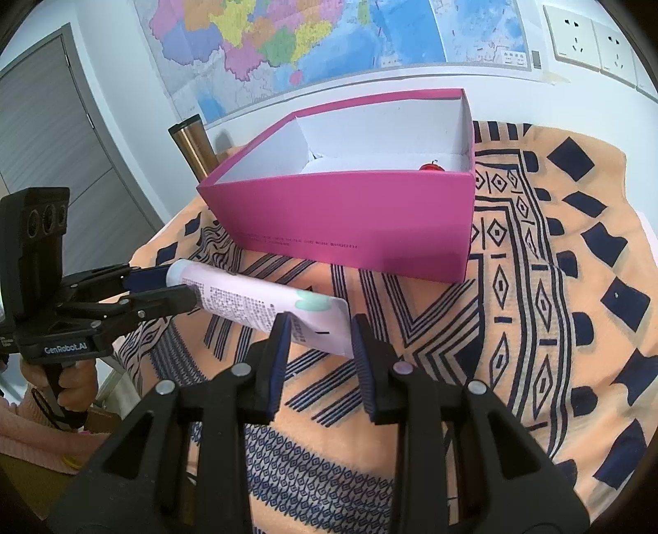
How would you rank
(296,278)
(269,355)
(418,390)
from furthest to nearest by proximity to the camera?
1. (296,278)
2. (269,355)
3. (418,390)

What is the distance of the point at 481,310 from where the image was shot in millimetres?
165

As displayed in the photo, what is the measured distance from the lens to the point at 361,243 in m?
0.214

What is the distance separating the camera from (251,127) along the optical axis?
0.544 meters

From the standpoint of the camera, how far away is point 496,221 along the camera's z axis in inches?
8.68

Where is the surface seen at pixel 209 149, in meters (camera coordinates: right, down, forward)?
(-0.259, -0.258, 0.521)

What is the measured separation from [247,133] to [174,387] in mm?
628

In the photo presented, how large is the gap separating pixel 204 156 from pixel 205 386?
57.5cm

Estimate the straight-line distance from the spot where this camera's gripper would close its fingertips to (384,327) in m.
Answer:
0.080

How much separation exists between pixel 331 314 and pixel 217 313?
79mm

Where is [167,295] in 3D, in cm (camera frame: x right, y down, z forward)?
(-9.5, 2.4, 13.9)

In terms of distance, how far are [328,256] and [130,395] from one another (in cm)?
163.0

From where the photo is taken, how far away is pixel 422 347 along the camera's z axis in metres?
0.165

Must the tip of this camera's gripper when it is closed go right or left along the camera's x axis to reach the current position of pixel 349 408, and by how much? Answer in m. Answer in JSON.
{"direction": "right", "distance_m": 0.020}

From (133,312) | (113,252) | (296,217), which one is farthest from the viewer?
(113,252)

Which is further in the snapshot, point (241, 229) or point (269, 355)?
point (241, 229)

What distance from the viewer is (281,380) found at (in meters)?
0.083

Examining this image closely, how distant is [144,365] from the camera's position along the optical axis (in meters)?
0.228

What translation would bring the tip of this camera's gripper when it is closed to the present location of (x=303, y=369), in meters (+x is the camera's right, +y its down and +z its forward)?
(-0.013, 0.051, 0.055)

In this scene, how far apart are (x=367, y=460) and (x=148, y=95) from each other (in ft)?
3.649

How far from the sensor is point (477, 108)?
273 millimetres

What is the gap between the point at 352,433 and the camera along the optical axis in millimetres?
136

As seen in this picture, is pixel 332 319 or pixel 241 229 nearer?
pixel 332 319

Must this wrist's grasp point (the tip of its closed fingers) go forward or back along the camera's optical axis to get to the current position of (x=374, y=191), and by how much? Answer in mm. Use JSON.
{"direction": "forward", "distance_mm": 35}

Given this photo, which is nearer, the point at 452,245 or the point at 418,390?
the point at 418,390

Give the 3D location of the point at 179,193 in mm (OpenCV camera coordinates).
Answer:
(-662, -309, 1048)

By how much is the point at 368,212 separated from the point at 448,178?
6.7cm
